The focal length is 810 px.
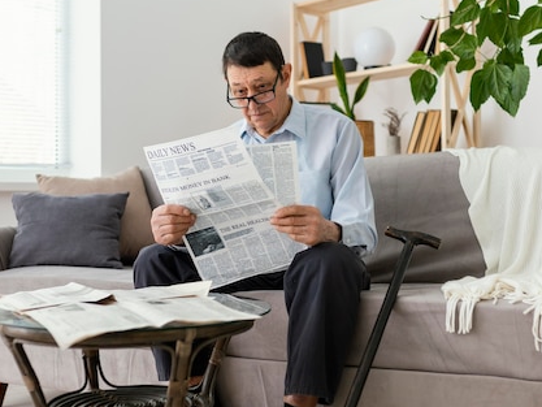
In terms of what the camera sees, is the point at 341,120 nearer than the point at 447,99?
Yes

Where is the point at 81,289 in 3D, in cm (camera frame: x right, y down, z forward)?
(-35, 16, 146)

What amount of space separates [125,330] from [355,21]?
305 centimetres

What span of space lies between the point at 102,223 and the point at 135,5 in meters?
1.16

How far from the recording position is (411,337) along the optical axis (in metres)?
1.76

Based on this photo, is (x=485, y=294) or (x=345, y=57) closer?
(x=485, y=294)

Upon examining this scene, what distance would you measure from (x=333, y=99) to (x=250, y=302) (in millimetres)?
2644

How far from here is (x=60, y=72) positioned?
348 cm

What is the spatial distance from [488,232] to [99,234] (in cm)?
124

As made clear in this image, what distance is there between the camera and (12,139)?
11.0 feet

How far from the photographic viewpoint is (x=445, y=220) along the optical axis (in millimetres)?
2269

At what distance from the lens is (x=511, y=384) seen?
5.40ft

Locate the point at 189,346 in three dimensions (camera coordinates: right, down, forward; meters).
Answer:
(-0.12, 0.22, 1.22)

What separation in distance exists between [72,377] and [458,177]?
1.23m

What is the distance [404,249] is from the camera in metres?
1.72

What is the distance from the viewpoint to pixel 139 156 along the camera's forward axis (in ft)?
11.2

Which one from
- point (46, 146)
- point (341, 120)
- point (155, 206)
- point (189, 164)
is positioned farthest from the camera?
point (46, 146)

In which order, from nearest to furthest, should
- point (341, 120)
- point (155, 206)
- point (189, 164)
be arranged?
point (189, 164)
point (341, 120)
point (155, 206)

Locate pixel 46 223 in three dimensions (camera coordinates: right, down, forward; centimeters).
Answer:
(-74, 6, 266)

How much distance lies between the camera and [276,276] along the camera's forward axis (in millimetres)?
1975

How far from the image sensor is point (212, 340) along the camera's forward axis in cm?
130

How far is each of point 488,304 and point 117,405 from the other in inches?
31.3

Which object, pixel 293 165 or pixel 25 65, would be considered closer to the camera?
pixel 293 165
